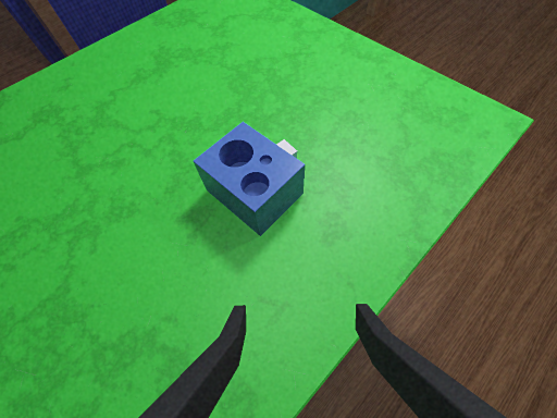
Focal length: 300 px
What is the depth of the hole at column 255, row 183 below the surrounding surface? 20 millimeters.
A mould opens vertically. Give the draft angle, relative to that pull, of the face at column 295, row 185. 0°.
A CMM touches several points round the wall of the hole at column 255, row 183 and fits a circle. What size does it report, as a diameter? 30 millimeters.
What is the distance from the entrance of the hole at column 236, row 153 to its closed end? 41 millimeters.
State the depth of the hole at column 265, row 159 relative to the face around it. 6 millimeters.
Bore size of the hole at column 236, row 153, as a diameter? 38 millimeters.
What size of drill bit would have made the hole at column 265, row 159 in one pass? 14 millimeters.
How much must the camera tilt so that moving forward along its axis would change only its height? 29°.
